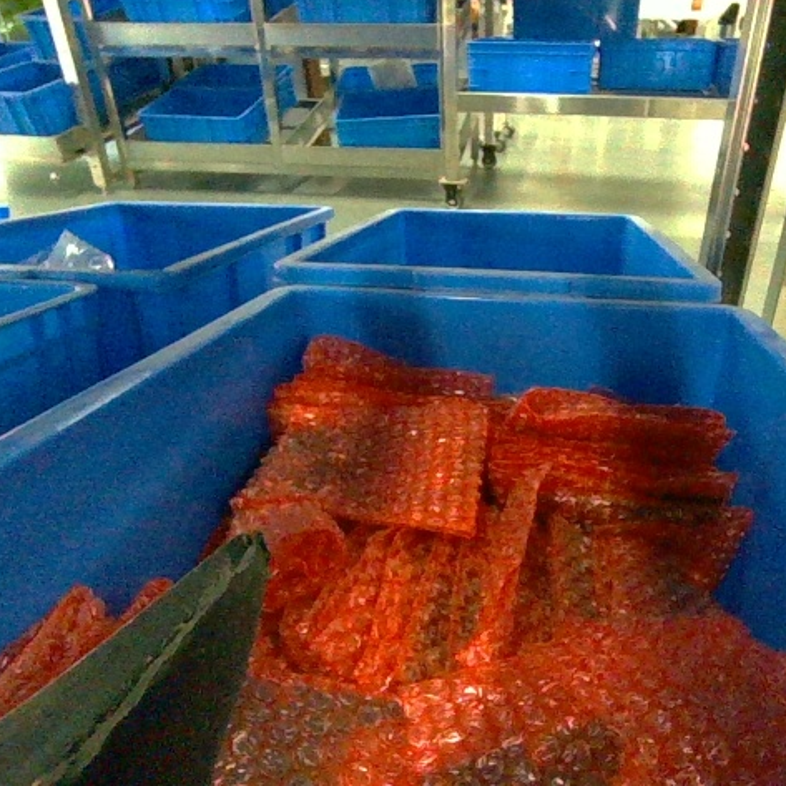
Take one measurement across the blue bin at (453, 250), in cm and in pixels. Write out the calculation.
Physical span ≈ 34.5 cm
Edges: (315, 245), (691, 260)
Span in the image = √((691 - 315)² + (260 - 245)²) = 376 px
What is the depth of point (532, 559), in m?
0.347
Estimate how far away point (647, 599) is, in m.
0.339
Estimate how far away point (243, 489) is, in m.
0.385
